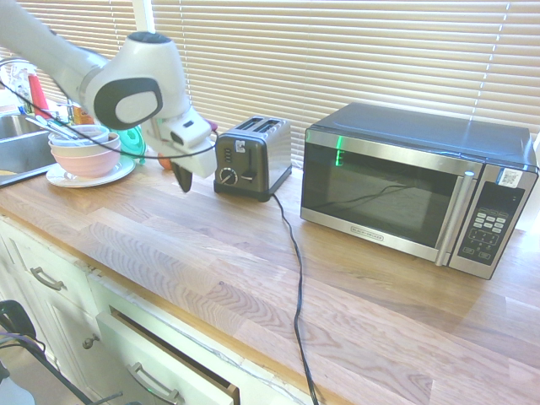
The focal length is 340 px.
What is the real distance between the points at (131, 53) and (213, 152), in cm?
21.4
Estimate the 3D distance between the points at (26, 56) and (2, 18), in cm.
11.3
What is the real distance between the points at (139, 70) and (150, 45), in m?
0.04
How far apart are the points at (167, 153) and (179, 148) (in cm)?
5.3
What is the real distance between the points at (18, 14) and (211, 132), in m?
0.32
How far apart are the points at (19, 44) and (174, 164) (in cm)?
32.9
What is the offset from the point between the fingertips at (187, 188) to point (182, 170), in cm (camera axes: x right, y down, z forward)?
0.4, -3.6, -6.1
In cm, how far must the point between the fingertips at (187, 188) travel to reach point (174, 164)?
7.3
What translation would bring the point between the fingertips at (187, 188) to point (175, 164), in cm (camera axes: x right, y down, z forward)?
-1.2, -4.9, -5.7
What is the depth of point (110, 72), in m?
0.50
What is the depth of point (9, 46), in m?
0.47
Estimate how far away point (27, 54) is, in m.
0.49
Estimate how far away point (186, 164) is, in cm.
68.0
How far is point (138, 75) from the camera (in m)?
0.52
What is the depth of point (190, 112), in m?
0.63
